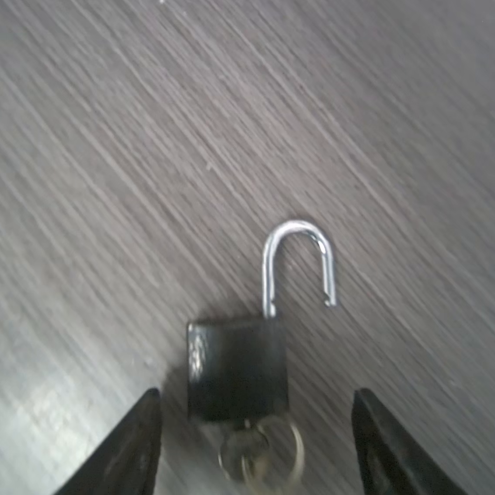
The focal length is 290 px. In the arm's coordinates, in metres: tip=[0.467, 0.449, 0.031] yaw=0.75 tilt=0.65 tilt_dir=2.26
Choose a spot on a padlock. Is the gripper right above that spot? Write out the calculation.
Padlock: at (236, 369)
Spot straight below the gripper: (256, 402)
Gap right in the picture ≈ -0.006 m
Gap up in the picture ≈ 0.010 m
Picture right, in the arm's axes = (cos(yaw), sin(yaw)) = (cos(0.75), sin(0.75)) = (0.732, 0.682)
Picture up, in the arm's axes = (-sin(yaw), cos(yaw)) = (-0.682, 0.732)
Move = gap right × picture right + gap up × picture up = -0.006 × (0.732, 0.682) + 0.010 × (-0.682, 0.732) = (-0.011, 0.003) m
Target = tip + move = (0.467, 0.449) + (-0.011, 0.003) = (0.456, 0.452) m
Length of the move = √((-0.011)² + 0.003²) = 0.011 m
Lined up (within 0.02 m)? 0.011 < 0.02, so yes
